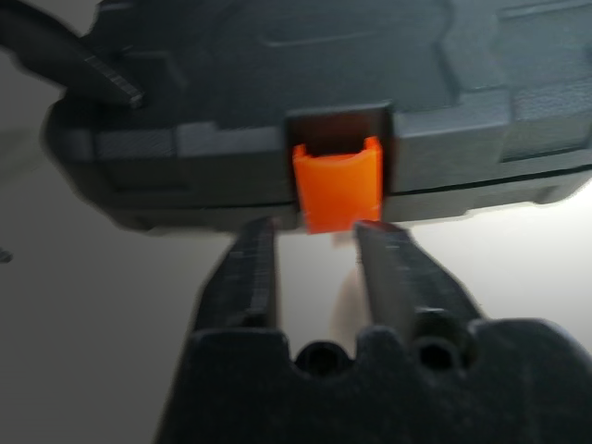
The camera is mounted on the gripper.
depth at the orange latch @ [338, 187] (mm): 127
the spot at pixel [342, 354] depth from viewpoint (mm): 65
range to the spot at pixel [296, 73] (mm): 134
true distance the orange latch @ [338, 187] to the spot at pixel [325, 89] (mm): 35
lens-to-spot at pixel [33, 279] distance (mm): 165
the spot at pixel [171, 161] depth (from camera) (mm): 127
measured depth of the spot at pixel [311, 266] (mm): 155
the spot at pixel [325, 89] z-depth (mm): 127
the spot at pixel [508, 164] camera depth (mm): 129
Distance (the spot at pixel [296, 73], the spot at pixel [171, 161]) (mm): 56
